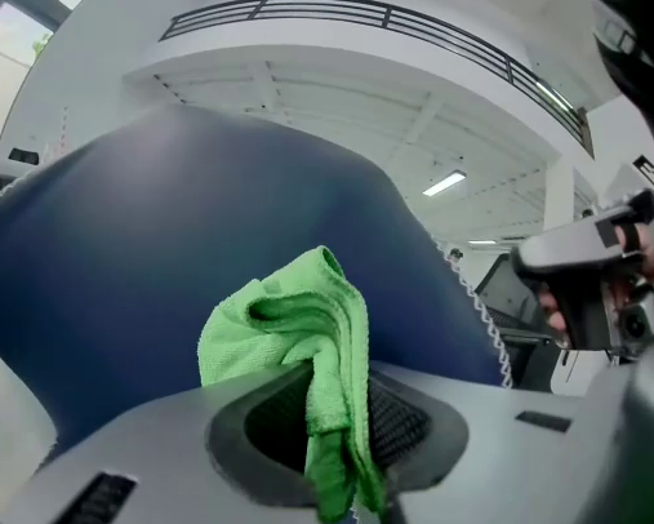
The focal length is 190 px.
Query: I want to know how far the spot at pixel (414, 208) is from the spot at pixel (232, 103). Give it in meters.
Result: 5.00 m
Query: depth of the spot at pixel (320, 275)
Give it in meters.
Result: 0.09 m
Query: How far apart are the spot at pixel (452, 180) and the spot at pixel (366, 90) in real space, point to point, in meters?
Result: 1.82 m
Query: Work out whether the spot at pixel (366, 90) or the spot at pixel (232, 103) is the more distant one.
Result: The spot at pixel (232, 103)
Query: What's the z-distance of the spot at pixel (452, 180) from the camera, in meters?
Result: 2.61 m
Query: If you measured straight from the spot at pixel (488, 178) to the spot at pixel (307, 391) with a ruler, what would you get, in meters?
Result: 4.05 m
